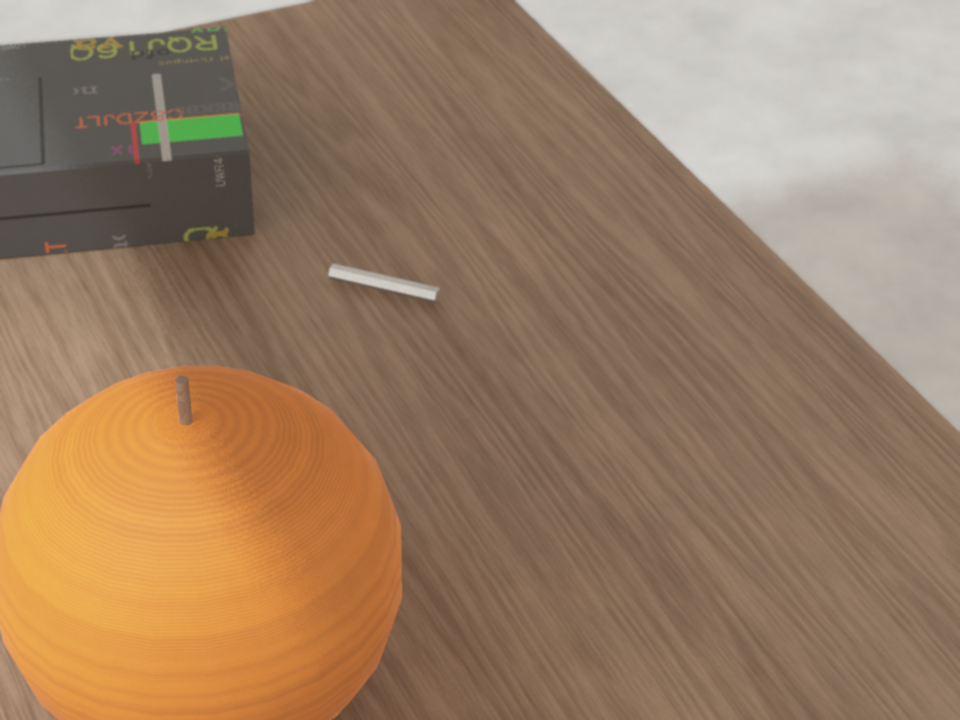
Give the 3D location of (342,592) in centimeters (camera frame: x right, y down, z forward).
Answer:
(-2.6, 4.4, 37.6)

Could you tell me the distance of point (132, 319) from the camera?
0.530 metres

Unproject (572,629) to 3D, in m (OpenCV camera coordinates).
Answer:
(0.021, 0.060, 0.443)

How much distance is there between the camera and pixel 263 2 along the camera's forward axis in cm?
126.7

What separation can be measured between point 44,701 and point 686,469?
0.171m

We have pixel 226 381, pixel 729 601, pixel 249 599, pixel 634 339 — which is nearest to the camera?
pixel 249 599

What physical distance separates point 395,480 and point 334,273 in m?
0.084

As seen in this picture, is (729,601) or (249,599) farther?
(729,601)

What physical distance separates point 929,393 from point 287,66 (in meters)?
0.444

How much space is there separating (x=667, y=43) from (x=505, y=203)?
2.236 ft

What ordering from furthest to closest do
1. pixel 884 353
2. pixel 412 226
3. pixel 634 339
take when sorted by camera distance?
pixel 884 353, pixel 412 226, pixel 634 339

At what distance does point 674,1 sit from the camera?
127.6 cm

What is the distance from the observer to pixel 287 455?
1.241ft

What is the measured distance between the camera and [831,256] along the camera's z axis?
3.458 feet

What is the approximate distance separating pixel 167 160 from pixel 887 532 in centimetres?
21.6

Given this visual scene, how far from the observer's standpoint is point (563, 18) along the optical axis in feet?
4.120

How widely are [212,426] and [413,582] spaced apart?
91 mm

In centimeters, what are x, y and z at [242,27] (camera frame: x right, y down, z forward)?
(-7.8, -10.9, 65.7)

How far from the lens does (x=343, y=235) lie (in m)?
0.563

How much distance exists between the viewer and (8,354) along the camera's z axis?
20.38 inches

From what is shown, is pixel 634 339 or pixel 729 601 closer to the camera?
pixel 729 601

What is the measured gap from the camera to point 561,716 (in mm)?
423
